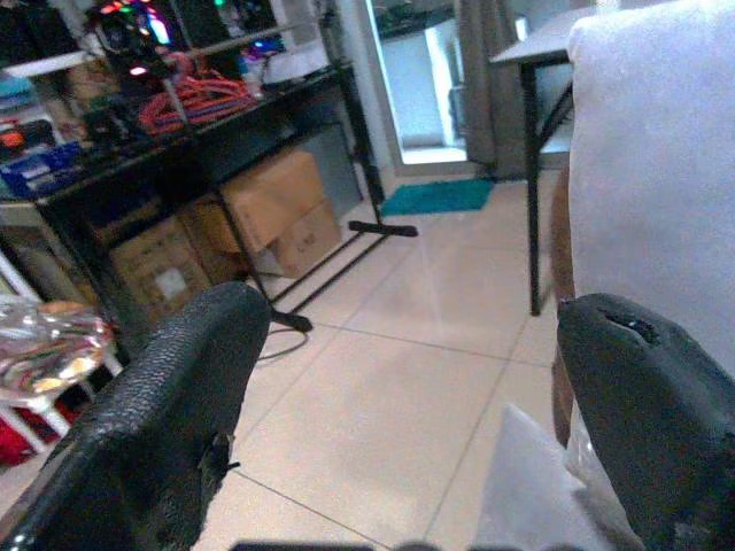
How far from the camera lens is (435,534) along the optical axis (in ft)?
2.930

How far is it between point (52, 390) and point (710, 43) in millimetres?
1448

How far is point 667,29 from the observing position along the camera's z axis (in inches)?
11.04

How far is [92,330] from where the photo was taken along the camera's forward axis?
1276 millimetres

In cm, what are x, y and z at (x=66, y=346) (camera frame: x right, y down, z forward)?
(-81.6, 18.3, 122.1)

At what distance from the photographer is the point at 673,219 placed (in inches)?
10.56

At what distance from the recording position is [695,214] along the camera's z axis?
259 millimetres

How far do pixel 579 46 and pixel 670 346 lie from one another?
1.080ft

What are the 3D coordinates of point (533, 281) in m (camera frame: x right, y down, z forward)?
(0.430, 0.015, 1.273)

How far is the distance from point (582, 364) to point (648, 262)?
0.230 meters

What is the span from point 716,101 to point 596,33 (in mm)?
104

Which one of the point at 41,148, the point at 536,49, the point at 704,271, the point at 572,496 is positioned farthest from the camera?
the point at 41,148

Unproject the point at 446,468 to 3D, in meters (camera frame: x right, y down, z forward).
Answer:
(0.152, 0.414, 1.005)

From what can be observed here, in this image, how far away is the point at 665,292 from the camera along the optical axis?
0.276 metres

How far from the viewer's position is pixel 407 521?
929mm

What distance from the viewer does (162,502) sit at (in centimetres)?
6.3

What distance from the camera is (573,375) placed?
9.6 cm

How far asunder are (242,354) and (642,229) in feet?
0.902

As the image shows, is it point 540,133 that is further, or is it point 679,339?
point 540,133

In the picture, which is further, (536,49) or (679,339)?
(536,49)

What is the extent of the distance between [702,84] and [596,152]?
0.065 metres

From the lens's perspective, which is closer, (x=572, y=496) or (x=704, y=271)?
(x=704, y=271)

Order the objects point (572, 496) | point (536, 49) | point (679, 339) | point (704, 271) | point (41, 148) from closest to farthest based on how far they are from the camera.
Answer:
1. point (679, 339)
2. point (704, 271)
3. point (572, 496)
4. point (536, 49)
5. point (41, 148)
